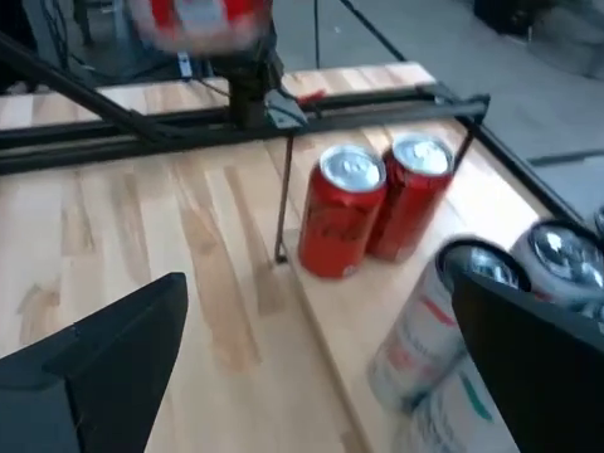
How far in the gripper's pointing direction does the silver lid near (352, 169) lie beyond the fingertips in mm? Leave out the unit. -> 227
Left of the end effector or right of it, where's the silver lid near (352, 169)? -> right
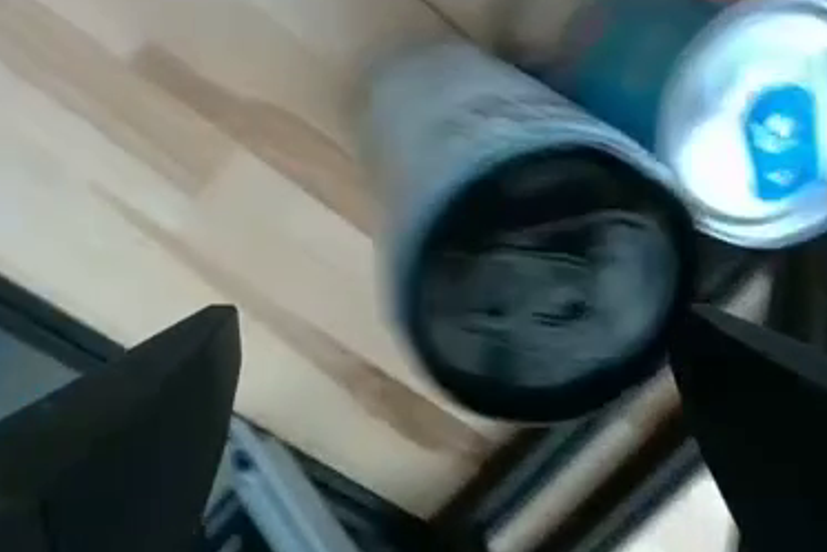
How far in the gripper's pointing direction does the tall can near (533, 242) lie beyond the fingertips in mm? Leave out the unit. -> 18
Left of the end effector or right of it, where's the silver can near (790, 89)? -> right
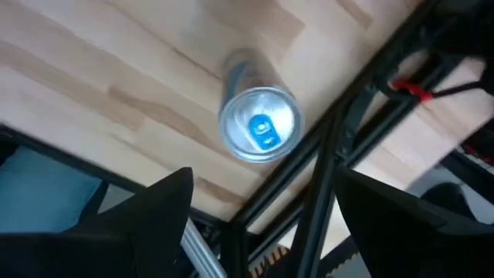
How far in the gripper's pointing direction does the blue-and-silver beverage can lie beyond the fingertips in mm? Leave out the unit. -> 52
